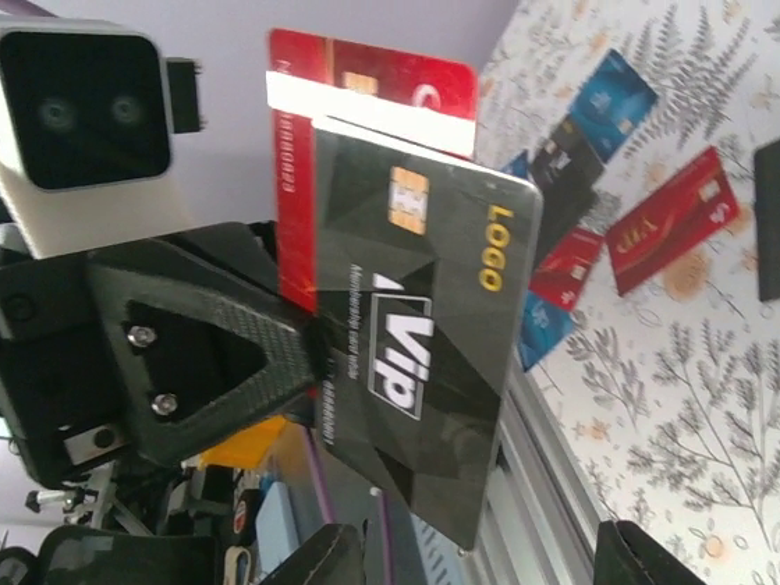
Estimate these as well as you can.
For the black VIP credit card at pixel (425,216) to get to the red VIP card at pixel (691,208), it must be dragged across the image to the right.
With the black VIP credit card at pixel (425,216) as reference, camera depth of the red VIP card at pixel (691,208): farther.
